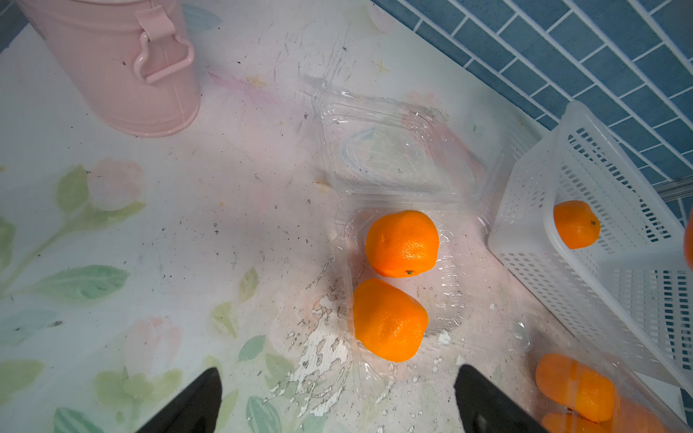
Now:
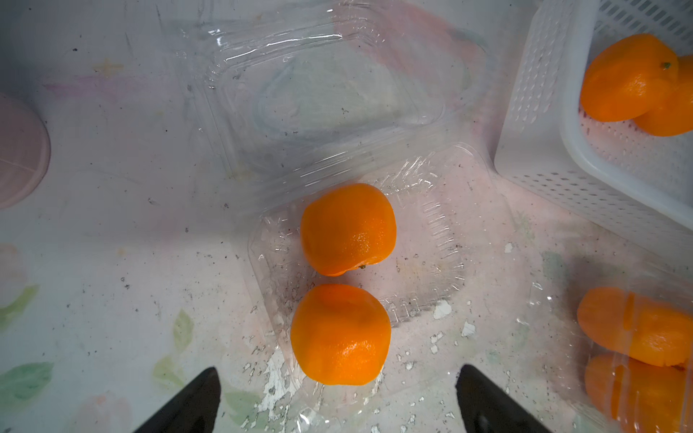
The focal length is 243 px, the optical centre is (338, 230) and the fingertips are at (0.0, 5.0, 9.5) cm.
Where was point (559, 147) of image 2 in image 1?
[541, 233]
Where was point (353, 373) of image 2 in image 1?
[397, 348]
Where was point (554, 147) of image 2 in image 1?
[536, 234]
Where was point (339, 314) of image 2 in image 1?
[399, 295]
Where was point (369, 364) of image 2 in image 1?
[409, 345]
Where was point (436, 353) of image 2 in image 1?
[436, 373]
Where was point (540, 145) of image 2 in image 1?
[525, 232]
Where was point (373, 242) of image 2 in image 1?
[425, 254]
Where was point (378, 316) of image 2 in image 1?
[421, 308]
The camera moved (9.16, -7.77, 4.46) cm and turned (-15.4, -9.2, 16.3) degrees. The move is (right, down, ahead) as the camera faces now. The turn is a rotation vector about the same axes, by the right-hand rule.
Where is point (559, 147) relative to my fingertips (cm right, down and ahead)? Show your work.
In image 1: (541, 233)
Lens distortion: small, but non-square pixels can throw off triangulation
Estimated depth ≈ 17.0 cm
Right of the camera ≈ 15.5 cm
Down from the camera ≈ -5.5 cm
Offset = (right, down, depth) - fingertips = (15.5, -5.5, 17.0) - (0.0, 5.0, 9.5) = (15.5, -10.5, 7.5) cm
Between the fingers? no
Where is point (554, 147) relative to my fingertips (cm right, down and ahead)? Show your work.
In image 1: (536, 234)
Lens distortion: small, but non-square pixels can throw off triangulation
Estimated depth ≈ 17.4 cm
Right of the camera ≈ 15.5 cm
Down from the camera ≈ -5.7 cm
Offset = (right, down, depth) - fingertips = (15.5, -5.7, 17.4) - (0.0, 5.0, 9.5) = (15.5, -10.7, 7.9) cm
Between the fingers? no
